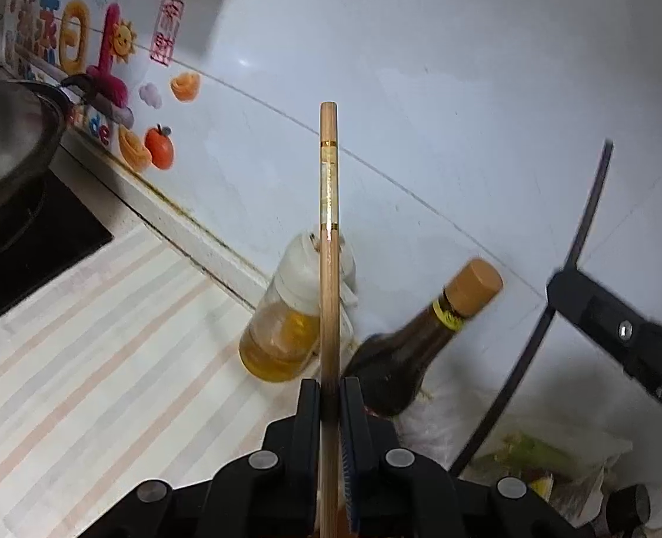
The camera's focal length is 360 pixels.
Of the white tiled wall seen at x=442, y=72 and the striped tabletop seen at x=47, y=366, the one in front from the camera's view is the white tiled wall.
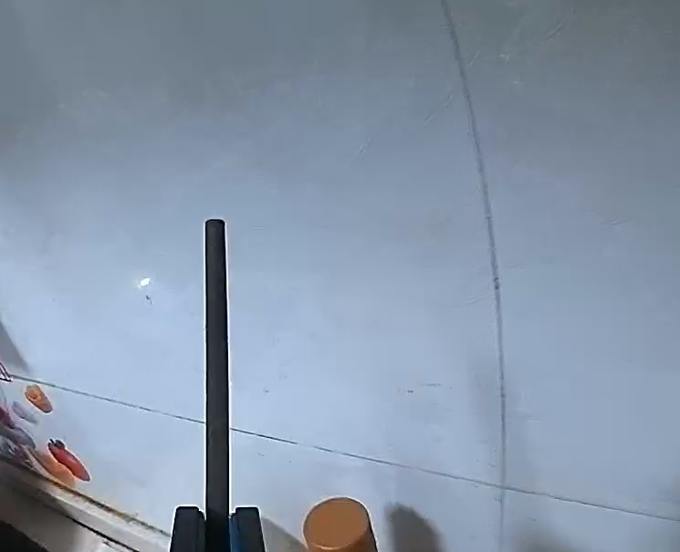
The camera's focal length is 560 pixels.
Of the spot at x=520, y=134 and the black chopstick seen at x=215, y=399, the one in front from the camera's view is the black chopstick seen at x=215, y=399.
